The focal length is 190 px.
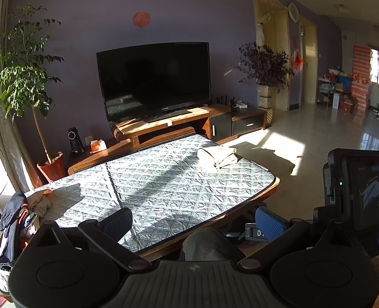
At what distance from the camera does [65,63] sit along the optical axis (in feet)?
4.260

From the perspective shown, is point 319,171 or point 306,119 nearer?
point 319,171

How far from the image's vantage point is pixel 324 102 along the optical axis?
142.60 inches

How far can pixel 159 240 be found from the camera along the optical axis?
547 mm

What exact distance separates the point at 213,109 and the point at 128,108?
2.751 ft

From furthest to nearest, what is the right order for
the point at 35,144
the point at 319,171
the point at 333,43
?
the point at 333,43 → the point at 319,171 → the point at 35,144

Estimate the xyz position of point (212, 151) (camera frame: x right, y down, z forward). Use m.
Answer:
(0.116, -0.013, 0.964)

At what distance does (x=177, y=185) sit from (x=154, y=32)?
1.625 meters

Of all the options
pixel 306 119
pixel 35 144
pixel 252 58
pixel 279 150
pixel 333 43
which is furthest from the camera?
pixel 333 43

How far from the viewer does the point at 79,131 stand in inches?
62.32

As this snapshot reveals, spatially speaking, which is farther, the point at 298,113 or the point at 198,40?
the point at 298,113

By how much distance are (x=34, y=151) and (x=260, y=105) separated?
264.2 cm

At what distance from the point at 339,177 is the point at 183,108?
6.008ft

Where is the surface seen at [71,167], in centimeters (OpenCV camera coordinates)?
(-95.1, 9.6, 132.5)

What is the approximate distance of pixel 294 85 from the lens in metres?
3.037

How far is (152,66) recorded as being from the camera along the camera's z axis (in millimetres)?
1507

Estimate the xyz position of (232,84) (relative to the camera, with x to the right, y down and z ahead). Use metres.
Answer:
(0.552, -0.912, 2.329)

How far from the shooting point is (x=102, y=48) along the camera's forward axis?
1.441 metres

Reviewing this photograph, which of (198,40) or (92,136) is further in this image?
(198,40)

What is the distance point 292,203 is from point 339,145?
1460 millimetres

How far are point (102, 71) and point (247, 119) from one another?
1.628m

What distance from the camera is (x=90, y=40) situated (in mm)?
1348

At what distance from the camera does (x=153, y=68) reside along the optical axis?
1522 millimetres
